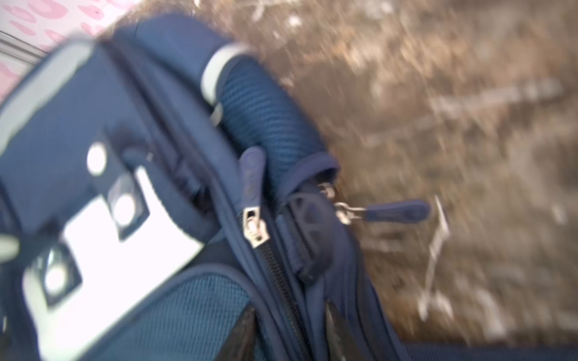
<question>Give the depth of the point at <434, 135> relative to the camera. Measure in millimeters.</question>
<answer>Estimated at 108 millimeters.</answer>
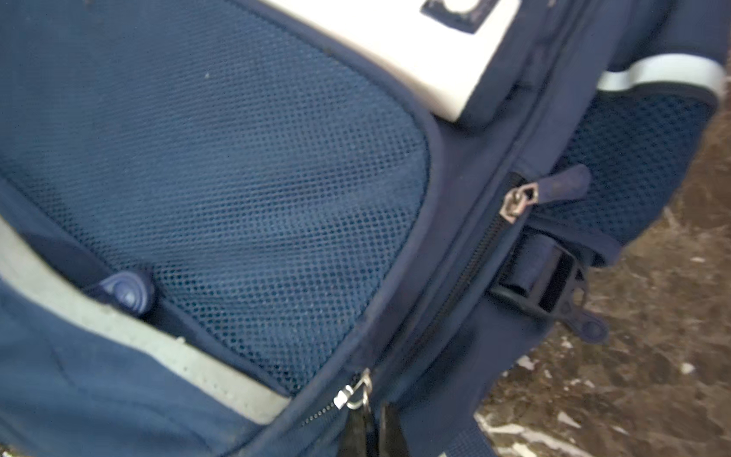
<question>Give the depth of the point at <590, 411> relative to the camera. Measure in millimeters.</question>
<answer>Estimated at 146 millimeters.</answer>
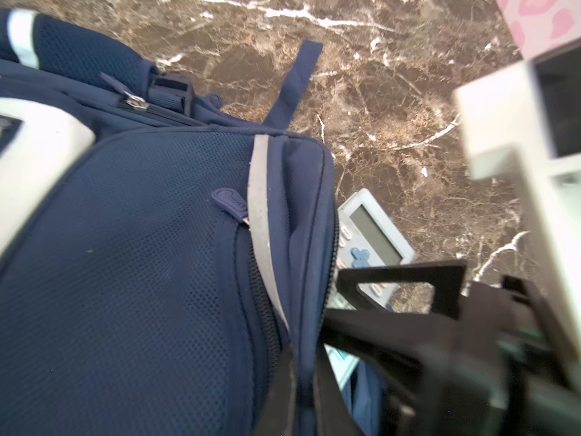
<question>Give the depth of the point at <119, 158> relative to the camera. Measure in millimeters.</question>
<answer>Estimated at 140 millimeters.</answer>
